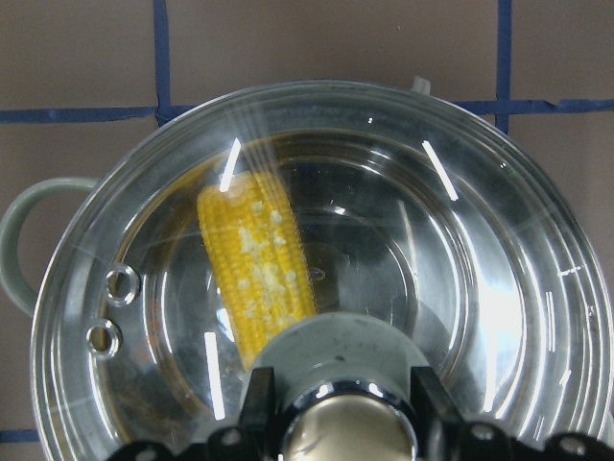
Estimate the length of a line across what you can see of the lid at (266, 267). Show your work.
Actual span ≈ 23.4 cm
Edges: (47, 274), (594, 257)
Span in the image = √((594 - 47)² + (274 - 257)²) = 547 px
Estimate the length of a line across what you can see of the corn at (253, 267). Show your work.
Actual span ≈ 4.9 cm
Edges: (216, 280), (302, 252)
Span in the image = √((302 - 216)² + (280 - 252)²) = 90 px
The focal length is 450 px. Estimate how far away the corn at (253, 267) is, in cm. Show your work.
Distance = focal length · actual span / span in the image = 450 · 4.9 / 90 = 24.5 cm
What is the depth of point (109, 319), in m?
0.205
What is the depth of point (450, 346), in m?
0.252
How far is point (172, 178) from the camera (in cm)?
19.8
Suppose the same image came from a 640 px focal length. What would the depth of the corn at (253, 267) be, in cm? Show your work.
Distance = focal length · actual span / span in the image = 640 · 4.9 / 90 = 34.8 cm
